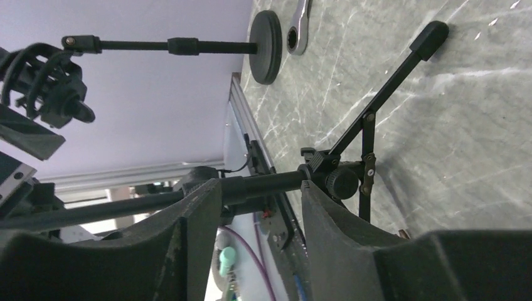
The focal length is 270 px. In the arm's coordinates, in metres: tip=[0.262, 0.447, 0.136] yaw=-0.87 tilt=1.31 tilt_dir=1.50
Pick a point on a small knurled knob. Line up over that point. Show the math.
Small knurled knob: at (342, 179)
Spot straight below the gripper: (423, 167)
Gap right in the picture ≈ -0.016 m
Gap up in the picture ≈ -0.007 m
Picture right, in the arm's axes = (cos(yaw), sin(yaw)) = (cos(-0.87), sin(-0.87)) = (0.645, -0.764)
Picture up, in the arm's axes = (-sin(yaw), cos(yaw)) = (0.764, 0.645)
Move = gap right × picture right + gap up × picture up = -0.016 × (0.645, -0.764) + (-0.007) × (0.764, 0.645) = (-0.016, 0.008) m
Target = tip + move = (0.262, 0.447) + (-0.016, 0.008) = (0.246, 0.455) m
Distance to move = √((-0.016)² + 0.008²) = 0.018 m
Lined up to begin with (within 0.02 m)? 0.018 < 0.02, so yes
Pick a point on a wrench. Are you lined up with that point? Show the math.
Wrench: at (298, 31)
Spot straight below the gripper: (423, 167)
Gap right in the picture ≈ -0.160 m
Gap up in the picture ≈ 0.132 m
Picture right, in the arm's axes = (cos(yaw), sin(yaw)) = (cos(-0.87), sin(-0.87)) = (0.645, -0.764)
Picture up, in the arm's axes = (-sin(yaw), cos(yaw)) = (0.764, 0.645)
Move = gap right × picture right + gap up × picture up = -0.160 × (0.645, -0.764) + 0.132 × (0.764, 0.645) = (-0.002, 0.207) m
Target = tip + move = (0.262, 0.447) + (-0.002, 0.207) = (0.260, 0.654) m
Distance to move = √((-0.002)² + 0.207²) = 0.207 m
Lined up (within 0.02 m)? 0.207 ≥ 0.02, so no
